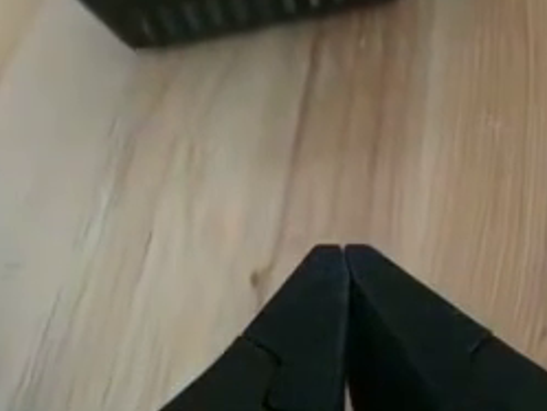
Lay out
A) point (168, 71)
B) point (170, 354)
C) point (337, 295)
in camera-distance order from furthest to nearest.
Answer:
point (168, 71) > point (170, 354) > point (337, 295)

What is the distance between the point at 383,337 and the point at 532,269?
8.9 cm

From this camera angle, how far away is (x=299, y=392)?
0.064m

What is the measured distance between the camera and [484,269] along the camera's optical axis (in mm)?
159

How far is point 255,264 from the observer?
172 millimetres

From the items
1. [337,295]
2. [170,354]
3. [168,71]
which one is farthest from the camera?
[168,71]

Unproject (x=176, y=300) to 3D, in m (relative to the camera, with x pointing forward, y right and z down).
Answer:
(0.172, -0.023, 0.022)

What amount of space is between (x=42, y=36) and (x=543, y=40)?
6.04 inches

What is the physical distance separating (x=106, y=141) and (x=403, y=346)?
14.5 centimetres

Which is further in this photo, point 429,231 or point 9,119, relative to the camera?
point 9,119

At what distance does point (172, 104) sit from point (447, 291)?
93 mm

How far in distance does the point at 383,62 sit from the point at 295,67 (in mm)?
25

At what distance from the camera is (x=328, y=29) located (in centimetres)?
20.4

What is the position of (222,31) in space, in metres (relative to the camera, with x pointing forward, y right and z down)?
(0.207, -0.015, -0.051)

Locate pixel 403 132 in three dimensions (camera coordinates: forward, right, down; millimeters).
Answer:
(181, 33, -19)

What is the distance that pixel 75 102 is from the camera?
0.692 ft

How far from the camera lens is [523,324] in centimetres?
15.1

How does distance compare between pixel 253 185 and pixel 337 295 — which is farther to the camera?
pixel 253 185

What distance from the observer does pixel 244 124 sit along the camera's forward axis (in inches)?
7.62

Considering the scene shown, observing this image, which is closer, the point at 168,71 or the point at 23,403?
the point at 23,403

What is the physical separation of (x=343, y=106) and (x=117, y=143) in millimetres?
64

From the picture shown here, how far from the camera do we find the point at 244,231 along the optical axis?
0.177 metres

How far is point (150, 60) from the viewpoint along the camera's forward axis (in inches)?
8.40
